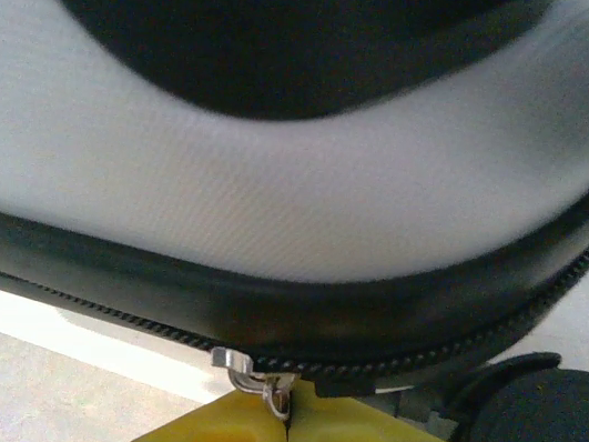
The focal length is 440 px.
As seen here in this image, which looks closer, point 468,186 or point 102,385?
point 468,186

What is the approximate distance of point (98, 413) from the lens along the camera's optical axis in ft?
0.559

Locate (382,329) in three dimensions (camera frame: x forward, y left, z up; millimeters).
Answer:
(61, -12, -15)

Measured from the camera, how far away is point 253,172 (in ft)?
0.170

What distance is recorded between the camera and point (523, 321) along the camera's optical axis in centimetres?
6.4

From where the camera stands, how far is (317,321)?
0.196 ft

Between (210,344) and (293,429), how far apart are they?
0.020 metres

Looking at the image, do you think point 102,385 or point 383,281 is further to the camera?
point 102,385

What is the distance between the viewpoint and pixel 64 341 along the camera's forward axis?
195 millimetres

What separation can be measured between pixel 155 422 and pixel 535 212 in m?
0.160

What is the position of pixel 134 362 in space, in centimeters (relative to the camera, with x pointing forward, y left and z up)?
(18.4, 6.9, -6.1)

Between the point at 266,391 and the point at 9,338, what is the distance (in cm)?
18.5

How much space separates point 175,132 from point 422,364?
0.046 metres

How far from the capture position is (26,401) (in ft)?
0.582

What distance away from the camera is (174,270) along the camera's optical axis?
0.191 feet

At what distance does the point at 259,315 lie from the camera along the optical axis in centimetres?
5.9

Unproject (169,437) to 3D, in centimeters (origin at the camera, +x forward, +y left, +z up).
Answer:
(6.6, 2.0, -3.4)

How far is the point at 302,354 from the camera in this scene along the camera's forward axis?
0.205 feet

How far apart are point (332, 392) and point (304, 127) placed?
40 mm

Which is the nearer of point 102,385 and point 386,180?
point 386,180

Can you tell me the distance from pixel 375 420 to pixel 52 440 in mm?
154
